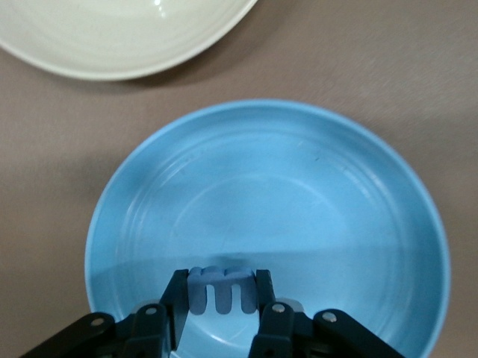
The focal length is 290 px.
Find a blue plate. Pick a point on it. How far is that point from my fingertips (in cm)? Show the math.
Where the fingertips would meet: pixel (221, 285), depth ≈ 16.4 cm
Blue plate: pixel (281, 186), depth ≈ 16.9 cm
Ahead = object depth − fingertip depth = 16.9 − 16.4 = 0.5 cm
Right of the fingertips ≈ 3.4 cm
Down from the fingertips ≈ -5.6 cm
Straight-line distance = √(ahead² + right² + down²) = √(0.5² + 3.4² + (-5.6)²) = 6.6 cm
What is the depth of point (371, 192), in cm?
16.0
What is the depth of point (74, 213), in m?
0.188
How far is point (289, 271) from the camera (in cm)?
17.6
